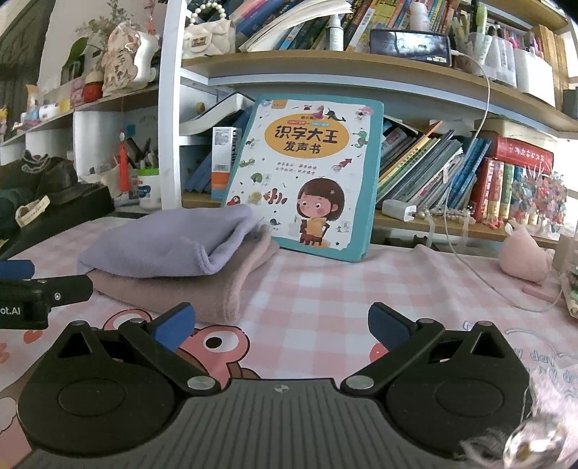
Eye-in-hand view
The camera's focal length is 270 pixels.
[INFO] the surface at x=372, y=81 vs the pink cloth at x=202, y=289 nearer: the pink cloth at x=202, y=289
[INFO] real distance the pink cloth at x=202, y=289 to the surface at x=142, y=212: 47.8 cm
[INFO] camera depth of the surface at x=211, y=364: 18.4 cm
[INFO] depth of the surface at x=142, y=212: 59.9 cm
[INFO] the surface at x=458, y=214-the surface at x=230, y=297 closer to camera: the surface at x=230, y=297
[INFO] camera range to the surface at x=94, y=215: 53.3 cm
